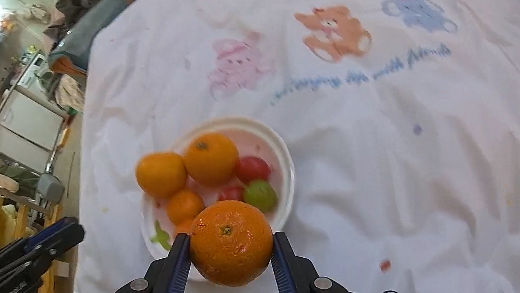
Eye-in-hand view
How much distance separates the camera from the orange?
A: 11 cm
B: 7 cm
A
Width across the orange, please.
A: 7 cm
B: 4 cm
B
